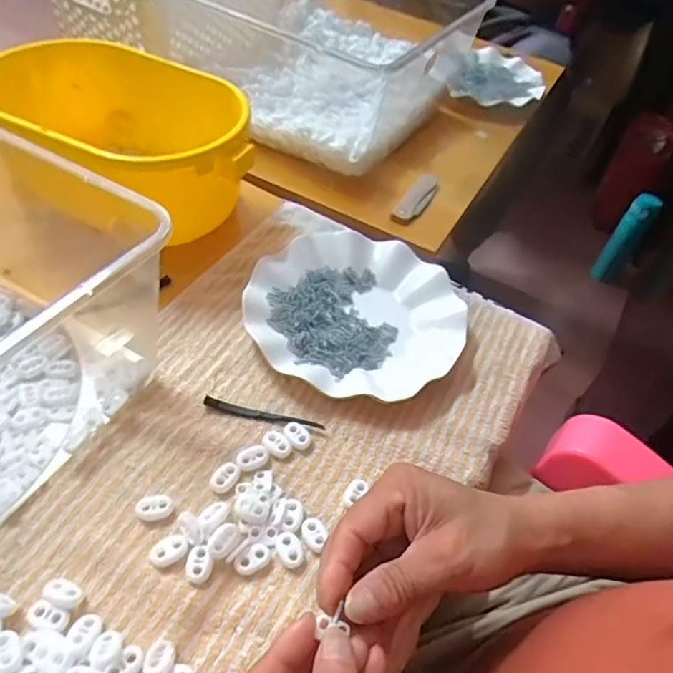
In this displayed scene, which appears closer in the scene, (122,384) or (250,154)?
(122,384)

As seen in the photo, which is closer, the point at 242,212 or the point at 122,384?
the point at 122,384

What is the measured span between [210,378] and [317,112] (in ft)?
1.263

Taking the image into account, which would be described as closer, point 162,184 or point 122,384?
point 122,384

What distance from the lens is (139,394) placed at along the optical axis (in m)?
0.400

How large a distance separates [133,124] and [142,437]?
0.366 metres

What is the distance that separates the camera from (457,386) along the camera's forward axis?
437 mm

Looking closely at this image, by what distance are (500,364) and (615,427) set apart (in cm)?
10.2

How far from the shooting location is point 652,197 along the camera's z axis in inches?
50.17

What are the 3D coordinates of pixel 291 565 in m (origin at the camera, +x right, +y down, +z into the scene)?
(-0.027, 0.141, 0.331)

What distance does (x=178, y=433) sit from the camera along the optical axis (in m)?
0.386

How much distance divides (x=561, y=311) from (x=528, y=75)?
0.660m

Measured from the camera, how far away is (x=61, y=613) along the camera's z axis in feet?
0.986

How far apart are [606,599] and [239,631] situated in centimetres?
20.7

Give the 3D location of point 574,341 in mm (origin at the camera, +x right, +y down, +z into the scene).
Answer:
(595, 13, 1367)

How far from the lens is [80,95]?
0.573 meters

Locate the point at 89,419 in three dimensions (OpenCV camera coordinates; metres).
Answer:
(-0.165, 0.056, 0.369)

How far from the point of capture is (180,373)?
424mm

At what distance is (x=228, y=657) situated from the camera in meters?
0.299

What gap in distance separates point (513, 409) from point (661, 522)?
0.137 meters

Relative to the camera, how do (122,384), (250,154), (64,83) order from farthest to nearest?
(64,83)
(250,154)
(122,384)

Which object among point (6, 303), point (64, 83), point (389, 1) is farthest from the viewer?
point (389, 1)

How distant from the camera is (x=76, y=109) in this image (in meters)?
0.583
